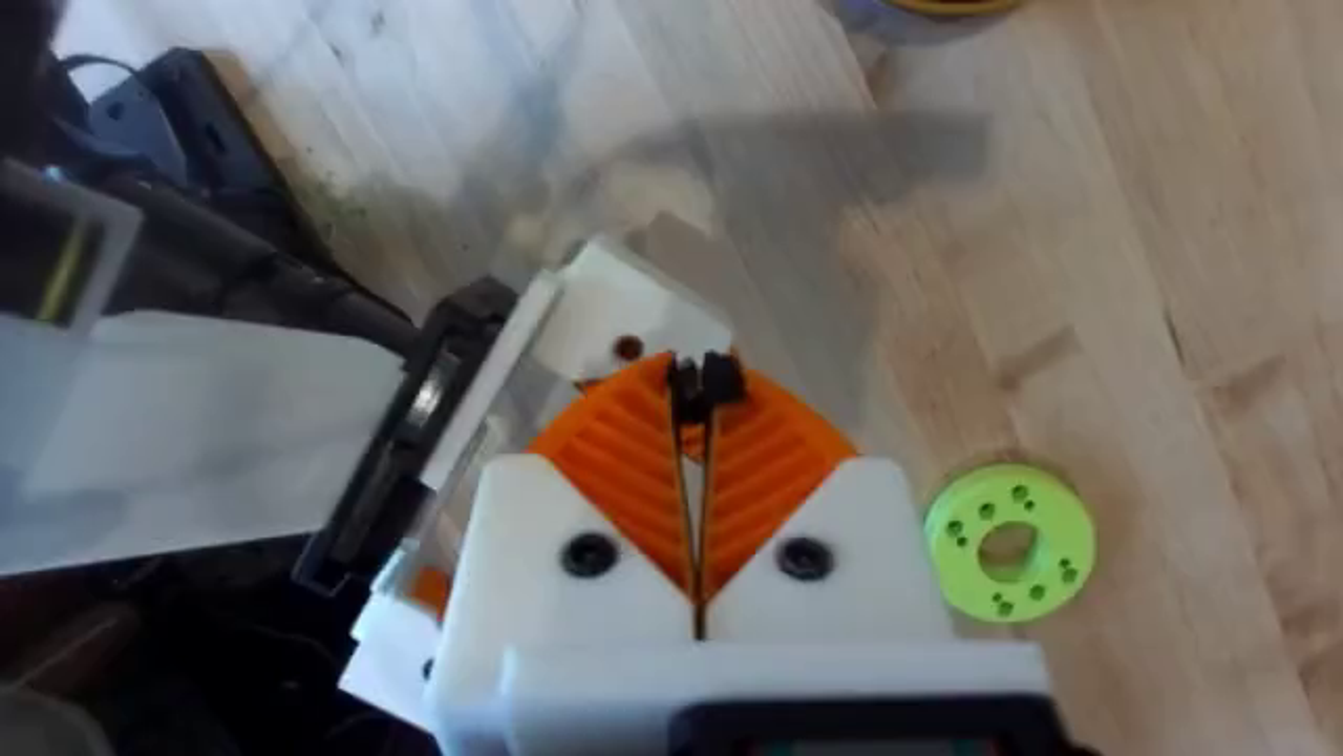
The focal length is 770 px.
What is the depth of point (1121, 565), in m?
0.438
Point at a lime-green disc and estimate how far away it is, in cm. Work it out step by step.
Pixel: (1010, 496)
Edges: (989, 467), (1035, 618)
Size in the image = √((1035 − 989)² + (618 − 467)²) = 158 px
Real size ≈ 8.8 cm
Distance = focal length × real size ÷ size in the image = 770 × 8.8 ÷ 158 = 42.9 cm
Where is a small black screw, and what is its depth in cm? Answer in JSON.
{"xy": [804, 555], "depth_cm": 13.1}
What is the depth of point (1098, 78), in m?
0.384
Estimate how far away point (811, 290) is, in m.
0.409
